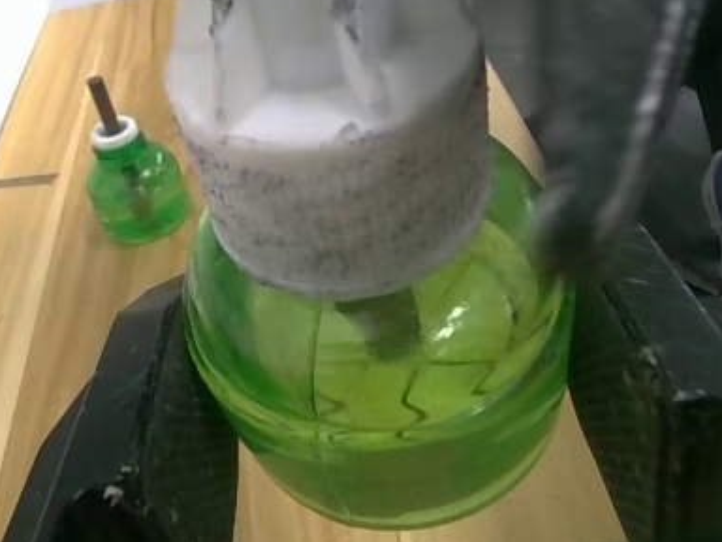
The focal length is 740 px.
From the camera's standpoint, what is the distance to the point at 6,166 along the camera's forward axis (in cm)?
42.1

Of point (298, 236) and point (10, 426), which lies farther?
point (10, 426)

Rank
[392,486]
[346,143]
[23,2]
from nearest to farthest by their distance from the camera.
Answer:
[346,143], [392,486], [23,2]

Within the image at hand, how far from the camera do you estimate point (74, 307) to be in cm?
33.6

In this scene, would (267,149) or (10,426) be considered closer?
(267,149)

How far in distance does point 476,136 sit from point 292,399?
30 millimetres

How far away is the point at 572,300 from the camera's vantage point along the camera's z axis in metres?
0.077

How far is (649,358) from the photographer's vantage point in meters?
0.066

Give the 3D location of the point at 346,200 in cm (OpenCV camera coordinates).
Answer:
(-0.1, -0.6, 5.8)

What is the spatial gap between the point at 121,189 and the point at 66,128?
142 mm

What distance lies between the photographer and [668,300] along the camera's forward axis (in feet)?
0.236

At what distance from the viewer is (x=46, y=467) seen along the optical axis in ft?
0.214

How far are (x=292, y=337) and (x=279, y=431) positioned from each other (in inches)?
0.41

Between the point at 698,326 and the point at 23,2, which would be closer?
the point at 698,326

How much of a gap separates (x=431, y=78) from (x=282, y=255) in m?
0.019

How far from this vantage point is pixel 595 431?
0.262ft

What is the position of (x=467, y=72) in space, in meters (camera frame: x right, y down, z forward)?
(0.008, -0.016, 0.058)

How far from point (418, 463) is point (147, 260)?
30.4cm

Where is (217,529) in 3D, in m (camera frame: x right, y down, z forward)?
(-0.015, 0.027, 0.078)

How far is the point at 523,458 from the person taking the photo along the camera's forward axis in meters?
0.082

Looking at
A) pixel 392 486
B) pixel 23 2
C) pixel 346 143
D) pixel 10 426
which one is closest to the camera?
pixel 346 143

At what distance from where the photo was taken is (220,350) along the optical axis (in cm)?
7.4

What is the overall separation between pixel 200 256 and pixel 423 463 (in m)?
0.031
